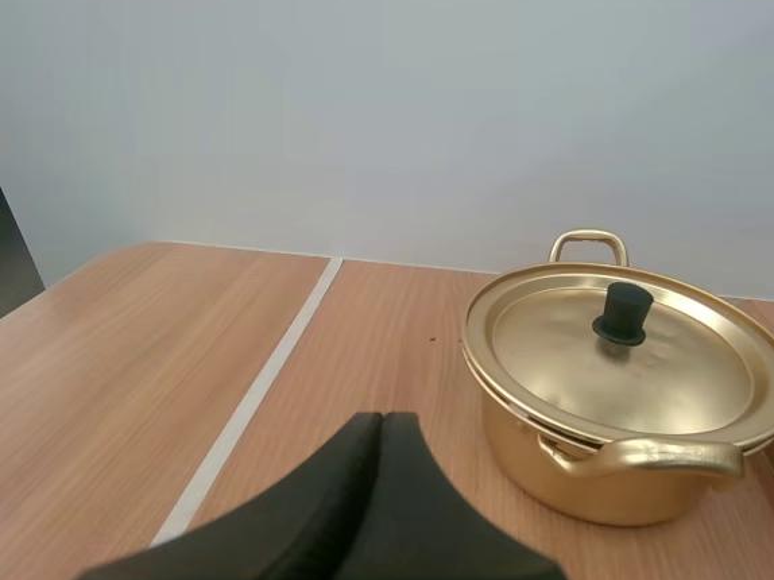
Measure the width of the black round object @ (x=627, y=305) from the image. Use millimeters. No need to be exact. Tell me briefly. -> About 20 millimeters, judging by the image.
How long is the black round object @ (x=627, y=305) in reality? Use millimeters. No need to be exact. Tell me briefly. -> Probably 31 millimeters.
